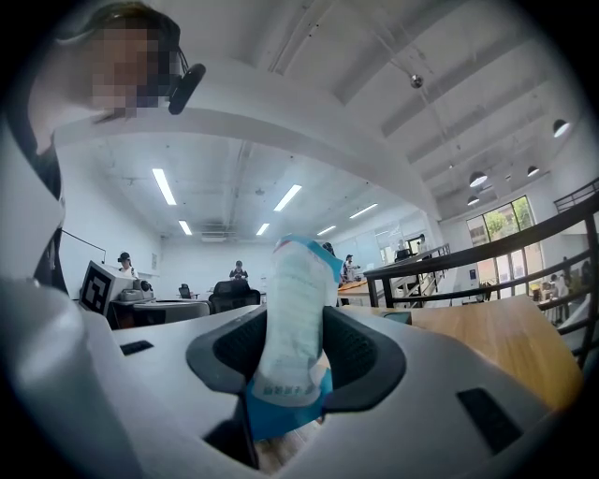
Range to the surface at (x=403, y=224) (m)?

Its depth is about 4.871 m.

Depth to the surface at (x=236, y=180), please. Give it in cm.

Depth: 325.4 cm.

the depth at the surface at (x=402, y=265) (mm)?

I'd say 849 mm.

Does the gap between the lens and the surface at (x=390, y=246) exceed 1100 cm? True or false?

False

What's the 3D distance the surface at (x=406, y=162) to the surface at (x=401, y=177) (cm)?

About 181.2 cm, straight-line.

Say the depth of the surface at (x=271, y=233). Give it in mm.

It's about 6980 mm away.

